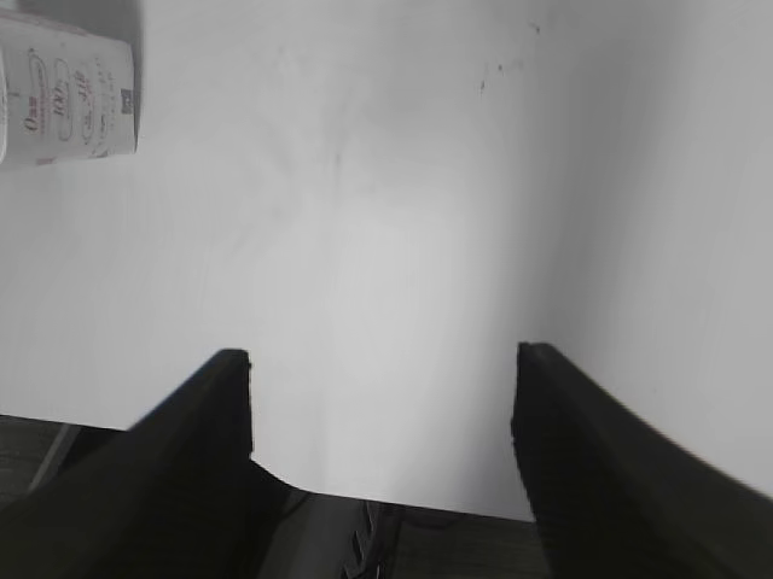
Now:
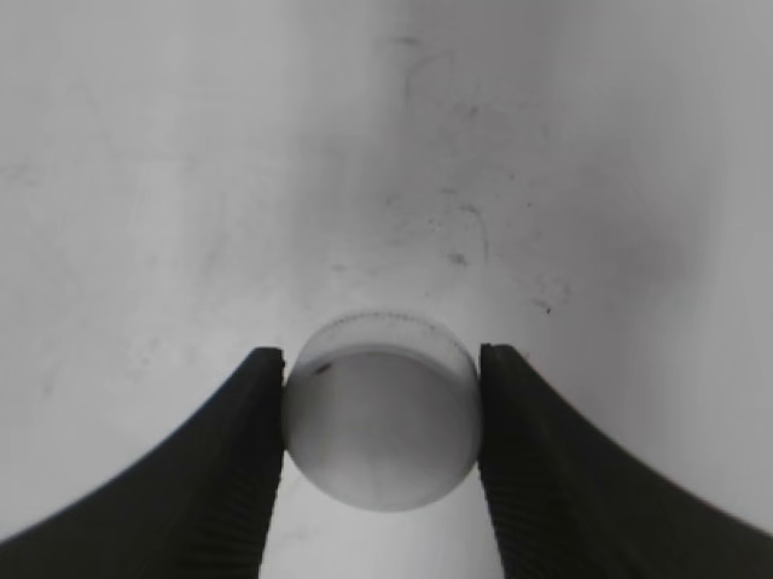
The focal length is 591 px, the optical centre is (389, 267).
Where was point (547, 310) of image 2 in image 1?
[541, 38]
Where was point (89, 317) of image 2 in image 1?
[240, 32]
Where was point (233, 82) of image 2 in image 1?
out of view
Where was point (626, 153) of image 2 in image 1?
out of view
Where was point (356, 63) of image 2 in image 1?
out of view
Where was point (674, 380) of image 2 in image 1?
[622, 91]
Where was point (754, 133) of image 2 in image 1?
out of view
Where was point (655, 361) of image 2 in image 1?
[610, 77]
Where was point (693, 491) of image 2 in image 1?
[629, 173]
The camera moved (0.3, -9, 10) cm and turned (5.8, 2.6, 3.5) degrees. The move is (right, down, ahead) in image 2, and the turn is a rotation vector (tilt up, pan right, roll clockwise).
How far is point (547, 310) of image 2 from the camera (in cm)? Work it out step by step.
In image 1: (541, 38)
Lens distortion: small
With the camera's turn undone = (541, 38) rotated by (-5.8, -2.6, -3.5) degrees = (496, 99)
Parallax in y = 99 - 310 = -211 px
Pixels from centre = 99 - 267 = -168 px
Depth = (focal length · move down - pixels from centre · move ahead) / parallax = (591 · (-9) - (-168) · 10) / (-211) = (-5319 - (-1680)) / (-211) = -3639 / (-211) = 17.2 cm
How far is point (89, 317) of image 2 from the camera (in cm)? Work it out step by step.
In image 1: (240, 32)
Lens distortion: small
With the camera's turn undone = (240, 32) rotated by (-5.8, -2.6, -3.5) degrees = (205, 106)
Parallax in y = 106 - 317 = -211 px
Pixels from centre = 106 - 267 = -161 px
Depth = (focal length · move down - pixels from centre · move ahead) / parallax = (591 · (-9) - (-161) · 10) / (-211) = (-5319 - (-1610)) / (-211) = -3709 / (-211) = 17.6 cm
